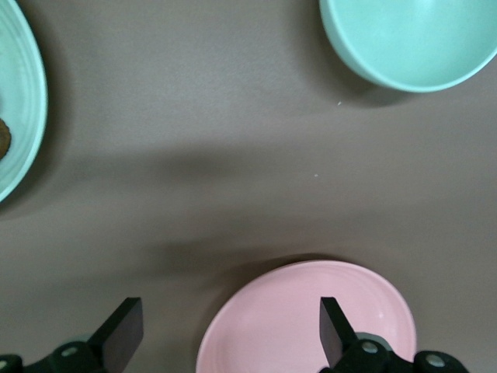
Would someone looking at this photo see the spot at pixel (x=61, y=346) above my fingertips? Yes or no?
No.
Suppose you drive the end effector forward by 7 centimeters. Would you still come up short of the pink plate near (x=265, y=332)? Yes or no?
yes
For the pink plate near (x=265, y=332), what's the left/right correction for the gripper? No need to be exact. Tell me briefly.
Estimate: 2 centimeters right.
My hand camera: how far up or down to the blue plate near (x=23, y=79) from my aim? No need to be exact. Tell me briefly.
Just 13 centimeters up.
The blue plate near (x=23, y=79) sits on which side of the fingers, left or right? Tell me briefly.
The blue plate near (x=23, y=79)? left.
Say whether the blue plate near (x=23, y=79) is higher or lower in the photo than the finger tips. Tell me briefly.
In the photo, the blue plate near (x=23, y=79) appears higher than the finger tips.
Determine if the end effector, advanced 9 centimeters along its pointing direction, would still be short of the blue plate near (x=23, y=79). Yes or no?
no
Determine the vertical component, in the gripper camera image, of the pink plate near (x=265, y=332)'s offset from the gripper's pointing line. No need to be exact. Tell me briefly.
Jog 8 centimeters down.
